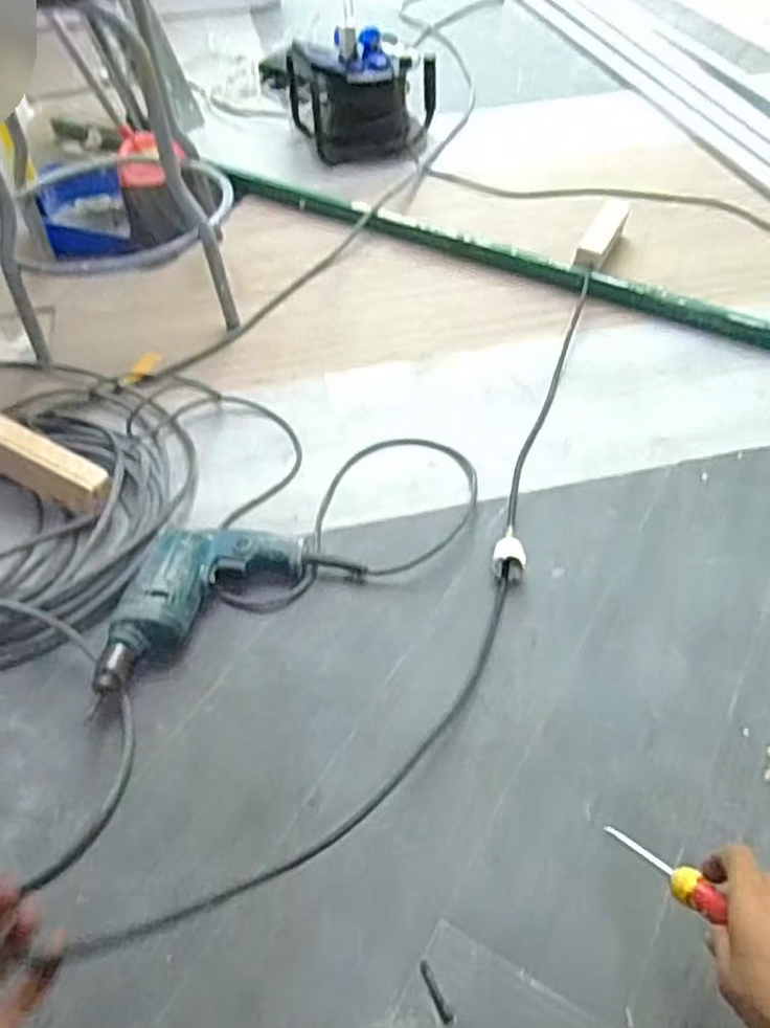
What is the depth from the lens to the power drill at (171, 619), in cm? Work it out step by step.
Edges: (91, 684), (303, 550)
Real span across the view ≈ 26.6 cm
Span in pixels = √((303 − 91)² + (684 − 550)²) = 251 px
Focal length ≈ 760 px
Distance from the camera = focal length × real span / span in pixels = 760 × 26.6 / 251 = 80.5 cm
